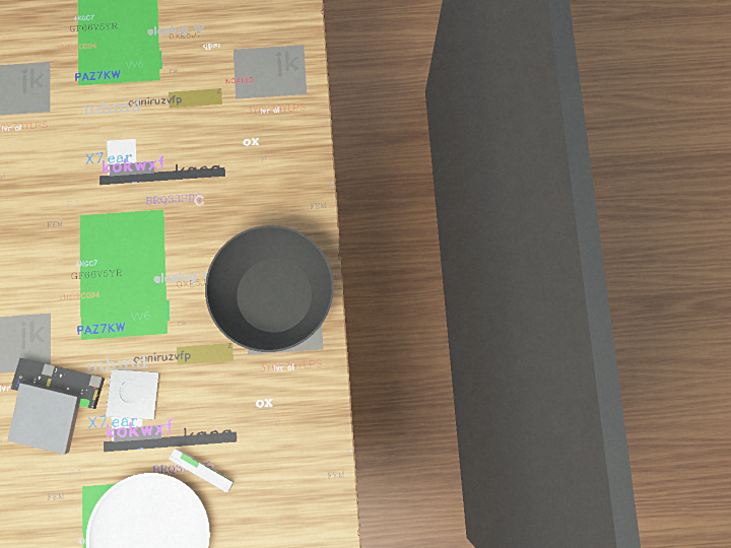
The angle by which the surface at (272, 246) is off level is 58 deg.
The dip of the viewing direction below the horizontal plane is 80 deg.
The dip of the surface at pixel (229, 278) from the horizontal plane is 56 deg.
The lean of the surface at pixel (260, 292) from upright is 90 deg.
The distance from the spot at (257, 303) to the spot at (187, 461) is 228 mm.
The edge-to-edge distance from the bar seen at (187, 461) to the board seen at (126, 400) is 49 mm.
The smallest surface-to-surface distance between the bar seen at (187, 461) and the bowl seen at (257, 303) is 165 mm.
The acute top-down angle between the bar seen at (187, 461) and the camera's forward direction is 62 deg.
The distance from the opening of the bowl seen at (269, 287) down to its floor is 60 mm.
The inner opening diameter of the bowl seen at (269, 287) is 163 mm.
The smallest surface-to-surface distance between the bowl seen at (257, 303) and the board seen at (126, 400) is 114 mm.
